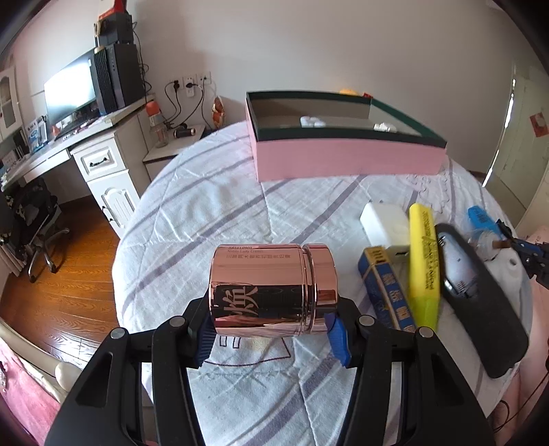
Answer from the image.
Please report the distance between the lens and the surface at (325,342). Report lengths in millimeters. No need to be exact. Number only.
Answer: 107
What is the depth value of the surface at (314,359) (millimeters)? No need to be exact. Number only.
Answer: 100
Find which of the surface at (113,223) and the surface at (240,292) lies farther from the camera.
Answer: surface at (113,223)
